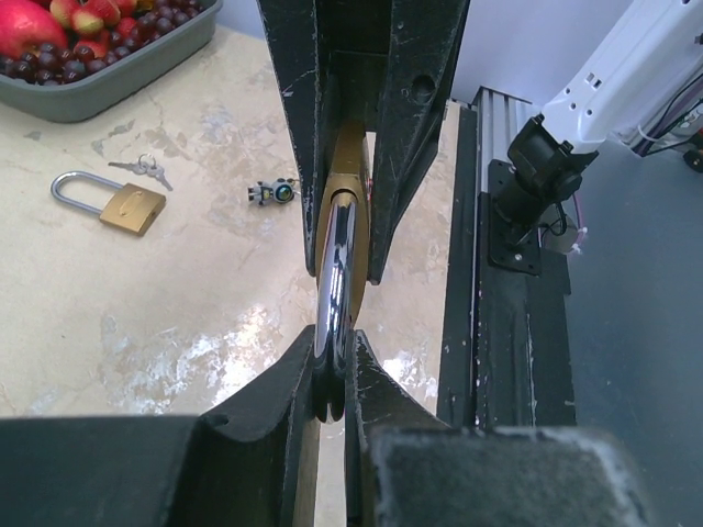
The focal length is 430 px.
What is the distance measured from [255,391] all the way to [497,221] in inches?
21.27

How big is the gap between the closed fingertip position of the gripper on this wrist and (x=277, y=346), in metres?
0.294

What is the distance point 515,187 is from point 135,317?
467 mm

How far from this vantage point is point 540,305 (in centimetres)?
52.2

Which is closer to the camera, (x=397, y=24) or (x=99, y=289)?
(x=397, y=24)

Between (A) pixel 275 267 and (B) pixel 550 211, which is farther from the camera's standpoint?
(B) pixel 550 211

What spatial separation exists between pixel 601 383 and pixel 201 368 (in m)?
0.430

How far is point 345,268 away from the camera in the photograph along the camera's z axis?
121 millimetres

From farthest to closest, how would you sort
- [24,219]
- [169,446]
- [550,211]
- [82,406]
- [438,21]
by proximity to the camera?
[550,211], [24,219], [82,406], [438,21], [169,446]

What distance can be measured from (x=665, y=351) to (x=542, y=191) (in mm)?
251

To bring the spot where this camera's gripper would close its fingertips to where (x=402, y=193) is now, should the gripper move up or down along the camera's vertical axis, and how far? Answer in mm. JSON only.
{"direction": "up", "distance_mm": 56}

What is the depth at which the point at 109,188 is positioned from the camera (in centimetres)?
48.4

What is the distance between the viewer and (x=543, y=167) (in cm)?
48.7

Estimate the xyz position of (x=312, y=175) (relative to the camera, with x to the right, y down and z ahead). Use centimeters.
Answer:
(-1.8, -3.5, 16.5)

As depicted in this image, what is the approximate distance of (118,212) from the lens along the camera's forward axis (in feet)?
1.489

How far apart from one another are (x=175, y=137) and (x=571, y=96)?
471 mm

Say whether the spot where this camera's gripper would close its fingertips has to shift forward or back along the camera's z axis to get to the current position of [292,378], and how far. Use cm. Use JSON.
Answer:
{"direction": "back", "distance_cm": 4.8}

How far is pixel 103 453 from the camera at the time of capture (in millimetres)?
35

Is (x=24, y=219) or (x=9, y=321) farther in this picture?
(x=24, y=219)

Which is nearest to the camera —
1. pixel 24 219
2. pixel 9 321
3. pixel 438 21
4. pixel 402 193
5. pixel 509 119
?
pixel 438 21

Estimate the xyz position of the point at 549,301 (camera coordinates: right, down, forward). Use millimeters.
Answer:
(237, 43, 529)

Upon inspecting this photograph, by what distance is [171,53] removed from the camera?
59.1 centimetres

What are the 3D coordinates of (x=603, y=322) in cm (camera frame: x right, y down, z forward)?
(30.4, 6.9, 52.7)

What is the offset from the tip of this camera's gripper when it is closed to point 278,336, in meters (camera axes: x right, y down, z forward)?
(-0.073, 0.046, 0.286)

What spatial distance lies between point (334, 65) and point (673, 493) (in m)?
0.174

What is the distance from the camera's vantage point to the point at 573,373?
1.569ft

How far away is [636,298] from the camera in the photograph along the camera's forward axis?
1.841 feet
